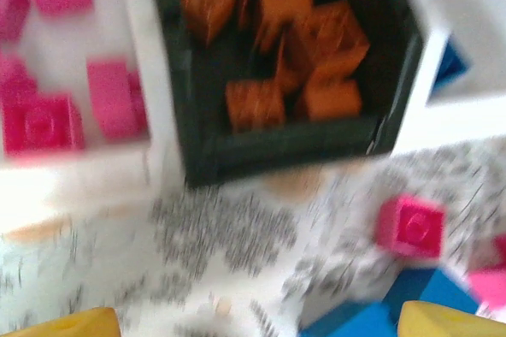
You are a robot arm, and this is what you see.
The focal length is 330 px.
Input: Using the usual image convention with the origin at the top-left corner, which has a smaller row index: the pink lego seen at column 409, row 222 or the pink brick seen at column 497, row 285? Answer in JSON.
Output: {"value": "the pink lego"}
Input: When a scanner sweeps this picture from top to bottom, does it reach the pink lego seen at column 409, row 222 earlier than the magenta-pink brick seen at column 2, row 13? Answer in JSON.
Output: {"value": "no"}
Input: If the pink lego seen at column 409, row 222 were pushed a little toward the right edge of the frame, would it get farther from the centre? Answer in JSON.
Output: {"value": "yes"}
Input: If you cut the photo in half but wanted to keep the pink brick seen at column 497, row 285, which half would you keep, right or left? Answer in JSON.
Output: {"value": "right"}
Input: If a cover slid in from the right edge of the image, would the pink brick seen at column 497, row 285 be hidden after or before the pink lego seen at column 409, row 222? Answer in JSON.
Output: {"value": "before"}
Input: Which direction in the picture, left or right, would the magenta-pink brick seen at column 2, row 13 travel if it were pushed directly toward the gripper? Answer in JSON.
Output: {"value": "right"}
